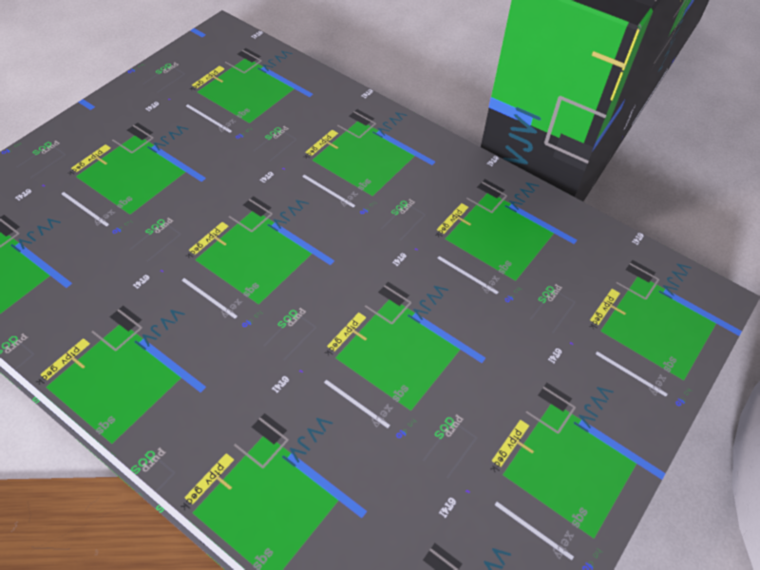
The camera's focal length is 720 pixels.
Question: How far are the point at [730, 504] and the point at [692, 362] from each other, in centimetres? Round it. Spell it out.
Answer: five centimetres

Question: Do you think the point at [514, 40] or the point at [723, 220] is closer to the camera?
Answer: the point at [514, 40]

Question: Where along the depth axis is the point at [646, 26], counting from the camera, in centimetres? Round it. Spell it out.
Answer: twenty centimetres

Question: does the point at [165, 48] sit closer to the lens than the point at [316, 195] does
Answer: no

Question: Can you tell if the point at [730, 504] is more than 40 centimetres away from the camera?
Answer: no

Question: How far off is the point at [692, 362] from whoever took this picture, in centimetres? Round it. Spell it out.
Answer: twenty centimetres

